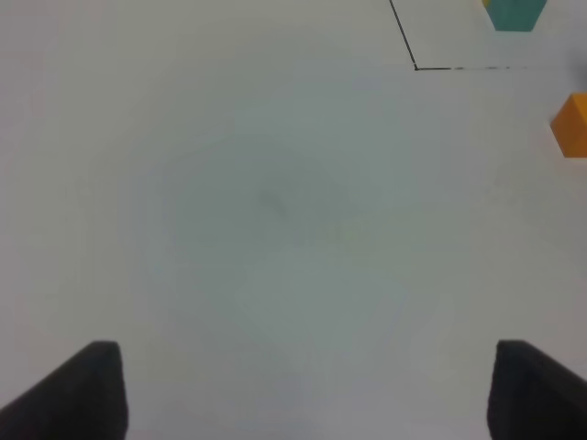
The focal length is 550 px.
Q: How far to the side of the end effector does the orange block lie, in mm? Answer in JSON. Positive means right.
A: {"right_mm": 233}
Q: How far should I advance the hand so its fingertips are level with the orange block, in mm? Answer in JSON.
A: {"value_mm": 375}
